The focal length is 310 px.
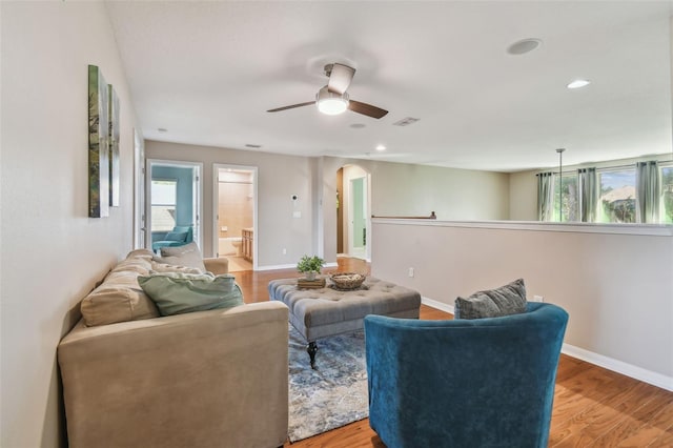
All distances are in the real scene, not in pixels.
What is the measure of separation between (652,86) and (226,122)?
4.82m

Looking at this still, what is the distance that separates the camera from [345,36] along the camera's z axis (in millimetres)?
2197

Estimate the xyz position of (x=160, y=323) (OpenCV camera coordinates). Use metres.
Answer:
(-0.73, 0.41, 1.28)

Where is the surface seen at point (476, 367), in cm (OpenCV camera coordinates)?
(55, 56, 120)

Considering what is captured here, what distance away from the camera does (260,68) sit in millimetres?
2701

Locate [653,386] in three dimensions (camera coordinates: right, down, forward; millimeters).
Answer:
(2232, 1144, 2170)

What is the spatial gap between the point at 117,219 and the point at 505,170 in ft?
32.0

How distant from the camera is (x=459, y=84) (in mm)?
3039

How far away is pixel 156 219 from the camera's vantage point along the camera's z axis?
24.0ft

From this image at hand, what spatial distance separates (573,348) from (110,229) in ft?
12.4

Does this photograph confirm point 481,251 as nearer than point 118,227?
No

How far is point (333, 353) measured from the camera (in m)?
2.62

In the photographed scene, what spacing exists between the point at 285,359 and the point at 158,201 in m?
7.07

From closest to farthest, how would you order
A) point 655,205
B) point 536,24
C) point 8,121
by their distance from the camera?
point 8,121 → point 536,24 → point 655,205

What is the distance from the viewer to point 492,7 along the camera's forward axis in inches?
74.2

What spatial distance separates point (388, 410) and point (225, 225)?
8672 mm

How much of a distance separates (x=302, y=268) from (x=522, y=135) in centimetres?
435

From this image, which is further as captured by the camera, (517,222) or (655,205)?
(655,205)

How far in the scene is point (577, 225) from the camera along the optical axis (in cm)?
261

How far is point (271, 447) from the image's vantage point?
152 cm

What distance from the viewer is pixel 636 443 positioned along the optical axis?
165 cm

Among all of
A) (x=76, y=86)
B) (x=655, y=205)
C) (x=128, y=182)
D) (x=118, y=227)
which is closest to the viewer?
(x=76, y=86)

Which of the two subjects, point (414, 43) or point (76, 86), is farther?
point (414, 43)
